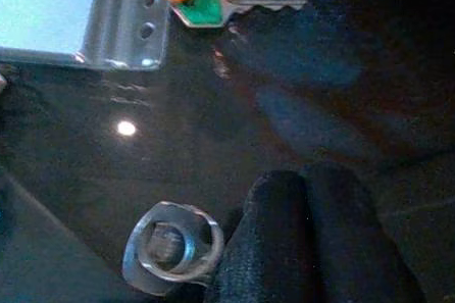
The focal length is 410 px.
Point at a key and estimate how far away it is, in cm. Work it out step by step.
Location: (213, 3)
Edges: (185, 2), (305, 2)
Size in pixels = 305 − 185 = 120 px
Actual size ≈ 4.3 cm
Distance from the camera = focal length × actual size ÷ size in pixels = 410 × 4.3 ÷ 120 = 14.7 cm
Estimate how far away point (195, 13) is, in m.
0.138
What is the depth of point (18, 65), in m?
0.128
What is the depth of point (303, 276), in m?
0.061
